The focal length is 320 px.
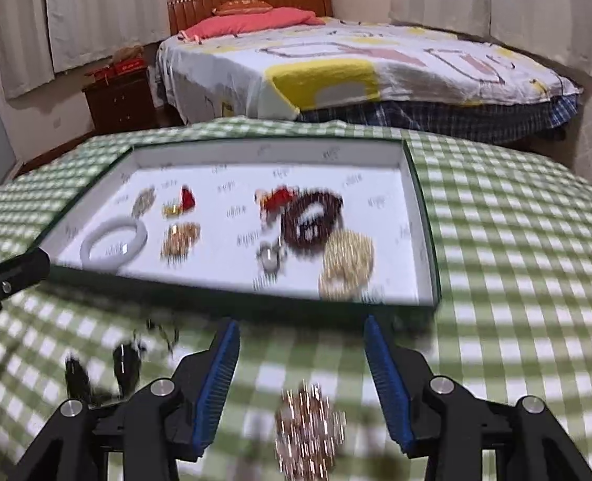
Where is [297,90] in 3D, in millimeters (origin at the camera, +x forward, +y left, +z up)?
(509, -1, 256)

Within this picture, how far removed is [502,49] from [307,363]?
5.440 feet

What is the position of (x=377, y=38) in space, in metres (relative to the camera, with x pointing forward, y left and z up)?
(0.968, -0.292, 0.729)

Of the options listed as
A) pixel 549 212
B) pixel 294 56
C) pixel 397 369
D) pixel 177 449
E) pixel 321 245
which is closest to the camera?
pixel 177 449

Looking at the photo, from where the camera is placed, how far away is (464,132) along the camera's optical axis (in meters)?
0.744

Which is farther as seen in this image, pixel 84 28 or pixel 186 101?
pixel 84 28

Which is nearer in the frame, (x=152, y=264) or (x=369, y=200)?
(x=152, y=264)

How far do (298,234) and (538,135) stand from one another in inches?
49.10

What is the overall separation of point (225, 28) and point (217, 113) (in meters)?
1.379

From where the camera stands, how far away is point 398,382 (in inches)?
3.13

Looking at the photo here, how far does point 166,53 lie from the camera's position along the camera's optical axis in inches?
64.19

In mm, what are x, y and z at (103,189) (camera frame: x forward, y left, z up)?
(320, 222, 59)

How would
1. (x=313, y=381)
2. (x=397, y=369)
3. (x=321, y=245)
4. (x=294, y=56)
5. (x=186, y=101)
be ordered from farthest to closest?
(x=186, y=101)
(x=294, y=56)
(x=321, y=245)
(x=313, y=381)
(x=397, y=369)

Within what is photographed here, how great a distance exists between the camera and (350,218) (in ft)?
0.874

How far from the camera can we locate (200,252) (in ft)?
0.813

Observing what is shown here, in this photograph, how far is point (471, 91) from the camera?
67.1 cm

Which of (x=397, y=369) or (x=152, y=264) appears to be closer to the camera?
(x=397, y=369)

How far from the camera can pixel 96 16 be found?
1526mm

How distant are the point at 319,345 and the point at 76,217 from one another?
278 mm

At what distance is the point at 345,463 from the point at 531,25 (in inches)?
68.02

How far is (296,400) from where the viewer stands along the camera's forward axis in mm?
145

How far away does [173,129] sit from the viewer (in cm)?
48.7

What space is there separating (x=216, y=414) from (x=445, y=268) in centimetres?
19.4
